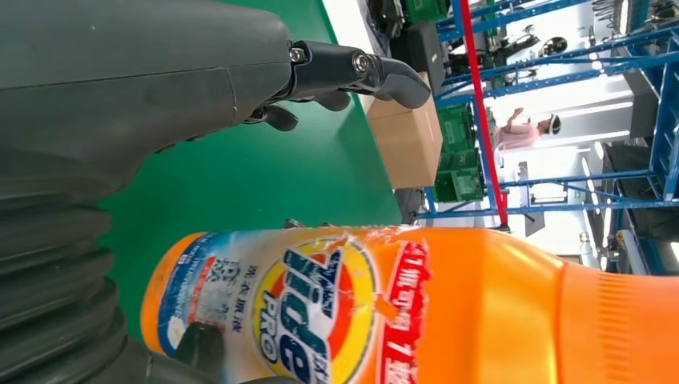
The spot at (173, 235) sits 16 inches from the camera.
